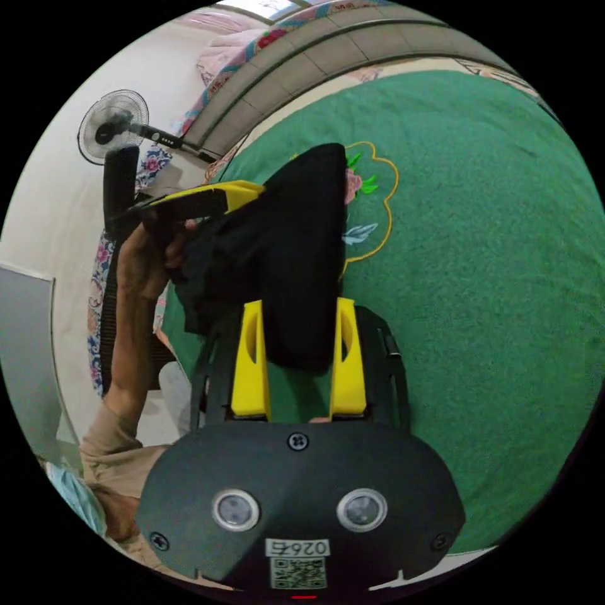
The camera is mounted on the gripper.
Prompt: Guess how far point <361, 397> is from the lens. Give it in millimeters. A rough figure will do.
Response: 63 mm.

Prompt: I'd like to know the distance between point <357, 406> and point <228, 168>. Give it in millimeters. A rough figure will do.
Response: 762 mm.

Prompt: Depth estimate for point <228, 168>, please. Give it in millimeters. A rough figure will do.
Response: 501 mm.

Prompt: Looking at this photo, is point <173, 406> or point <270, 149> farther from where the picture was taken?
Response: Point <173, 406>.

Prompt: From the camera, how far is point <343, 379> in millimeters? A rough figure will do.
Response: 71 mm.

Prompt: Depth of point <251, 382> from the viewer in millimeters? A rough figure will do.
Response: 69 mm.

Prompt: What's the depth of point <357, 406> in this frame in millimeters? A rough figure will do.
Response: 61 mm.

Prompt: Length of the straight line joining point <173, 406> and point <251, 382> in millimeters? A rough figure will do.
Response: 643 mm.

